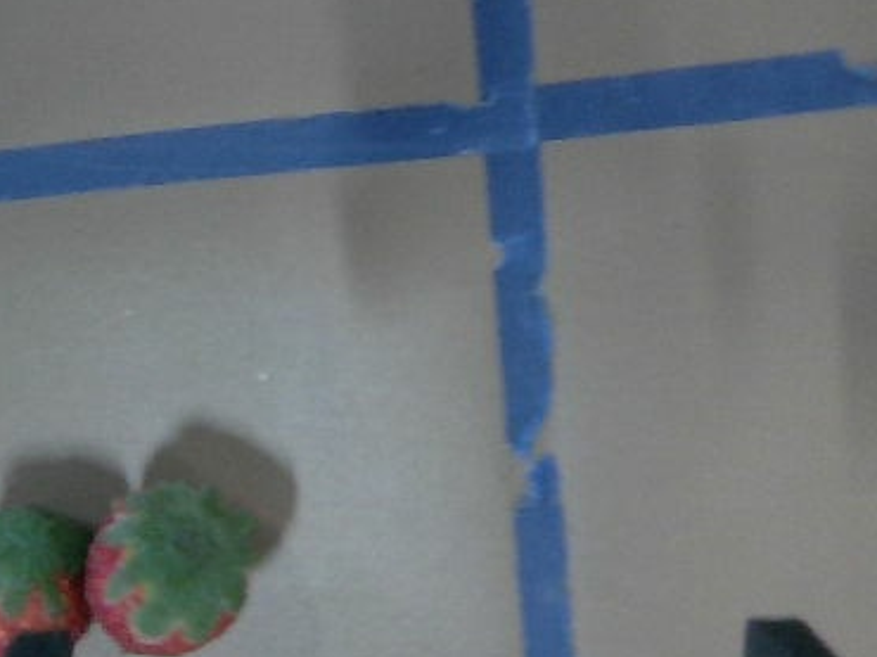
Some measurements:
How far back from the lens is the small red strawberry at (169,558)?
20 cm
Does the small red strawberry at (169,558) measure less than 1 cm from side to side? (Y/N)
N
